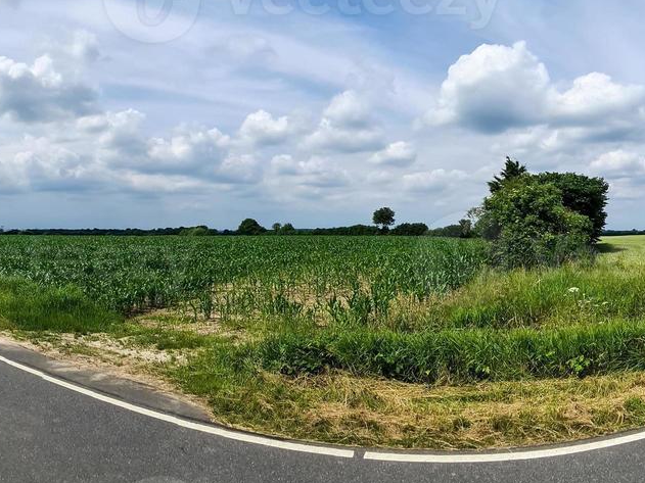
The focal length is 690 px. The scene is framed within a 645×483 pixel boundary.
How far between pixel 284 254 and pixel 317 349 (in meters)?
23.2

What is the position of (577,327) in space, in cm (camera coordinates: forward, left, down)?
(969, -393, 133)

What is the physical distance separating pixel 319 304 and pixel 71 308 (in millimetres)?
5009

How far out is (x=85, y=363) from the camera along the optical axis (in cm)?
1061

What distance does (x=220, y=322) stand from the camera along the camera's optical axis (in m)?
15.0

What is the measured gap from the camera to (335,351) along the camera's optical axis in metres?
9.23

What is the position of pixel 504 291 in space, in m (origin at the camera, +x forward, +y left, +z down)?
(14.31, -4.13, 1.14)

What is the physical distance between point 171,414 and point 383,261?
56.9ft

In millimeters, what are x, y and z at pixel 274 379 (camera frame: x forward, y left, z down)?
(8756, 409, 1718)

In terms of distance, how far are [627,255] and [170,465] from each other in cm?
3144

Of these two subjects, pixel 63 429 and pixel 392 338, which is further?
pixel 392 338

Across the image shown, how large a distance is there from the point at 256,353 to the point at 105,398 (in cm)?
199

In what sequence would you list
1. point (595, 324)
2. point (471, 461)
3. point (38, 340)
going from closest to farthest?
1. point (471, 461)
2. point (595, 324)
3. point (38, 340)

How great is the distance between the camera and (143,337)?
12.5 m

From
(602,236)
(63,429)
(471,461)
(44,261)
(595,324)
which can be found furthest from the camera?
(602,236)

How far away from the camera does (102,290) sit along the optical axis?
18.2 meters

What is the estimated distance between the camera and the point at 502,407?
669 centimetres

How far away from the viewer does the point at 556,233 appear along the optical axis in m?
25.8

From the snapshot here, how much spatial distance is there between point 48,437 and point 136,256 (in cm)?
2358

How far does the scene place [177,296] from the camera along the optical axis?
18.3m

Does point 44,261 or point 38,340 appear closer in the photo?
point 38,340

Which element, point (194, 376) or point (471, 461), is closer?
point (471, 461)

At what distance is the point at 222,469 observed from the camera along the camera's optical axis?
5669 millimetres
